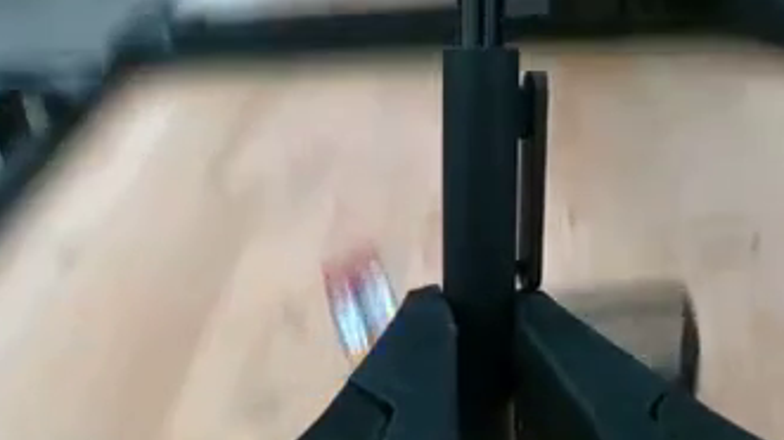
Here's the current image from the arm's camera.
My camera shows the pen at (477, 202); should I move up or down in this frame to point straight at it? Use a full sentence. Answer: To line up on the pen at (477, 202), the camera view shows the gripper should go up.
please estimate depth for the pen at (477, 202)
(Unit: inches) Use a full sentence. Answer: From where the picture was taken, the pen at (477, 202) is about 3.9 inches away.
